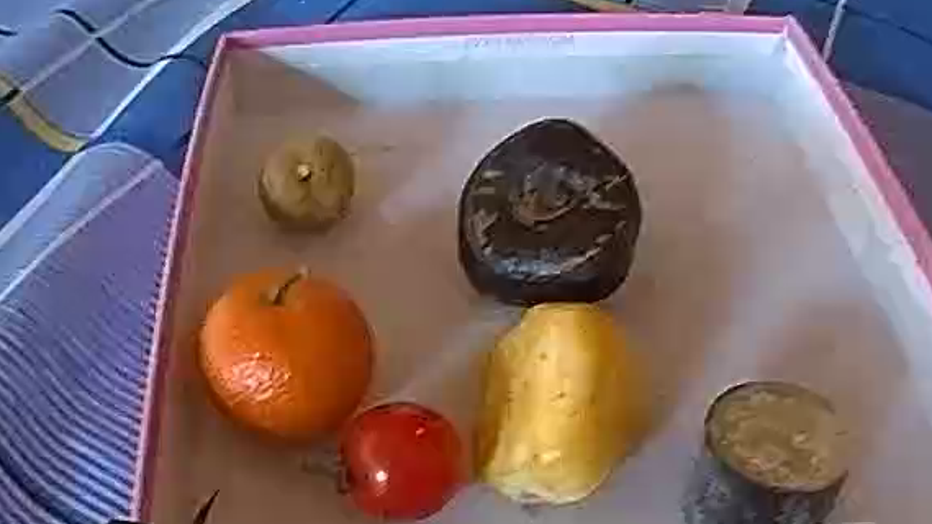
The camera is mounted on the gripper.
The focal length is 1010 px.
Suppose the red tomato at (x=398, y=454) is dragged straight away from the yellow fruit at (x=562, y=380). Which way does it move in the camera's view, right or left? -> left
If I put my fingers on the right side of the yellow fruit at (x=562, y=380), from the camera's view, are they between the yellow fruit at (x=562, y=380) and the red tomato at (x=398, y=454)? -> no
